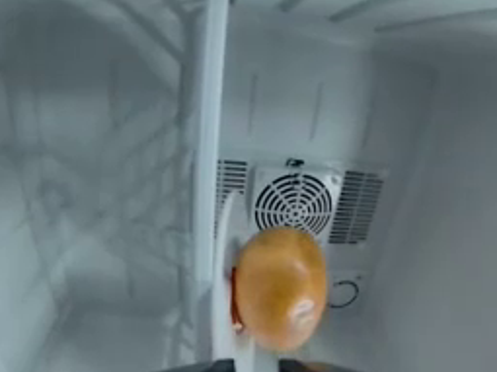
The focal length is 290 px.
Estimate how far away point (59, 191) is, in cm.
25.7
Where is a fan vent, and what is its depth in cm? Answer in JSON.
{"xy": [295, 199], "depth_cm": 29.5}
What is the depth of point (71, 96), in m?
0.22
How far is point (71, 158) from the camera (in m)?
0.24
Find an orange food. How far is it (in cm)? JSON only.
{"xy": [283, 275], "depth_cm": 15.4}
